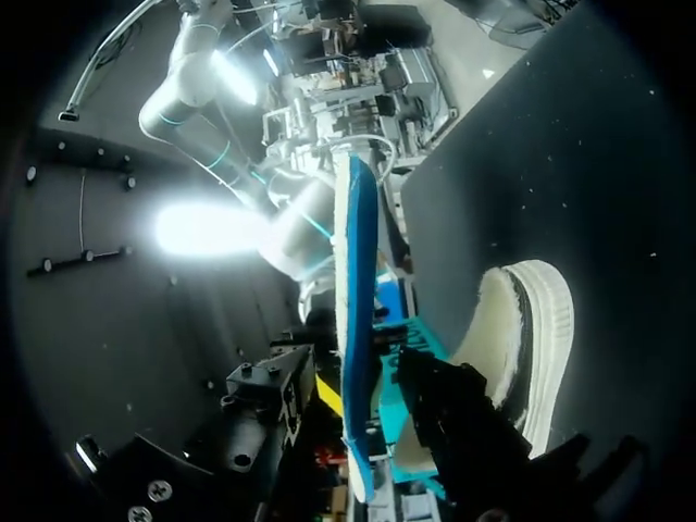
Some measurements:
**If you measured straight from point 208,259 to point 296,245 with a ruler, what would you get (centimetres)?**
about 329 cm

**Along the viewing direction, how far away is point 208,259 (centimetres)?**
about 290 cm

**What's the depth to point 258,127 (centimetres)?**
about 427 cm

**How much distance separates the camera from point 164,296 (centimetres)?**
about 201 cm

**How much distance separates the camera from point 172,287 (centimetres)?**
about 214 cm

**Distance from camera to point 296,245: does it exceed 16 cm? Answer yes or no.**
yes

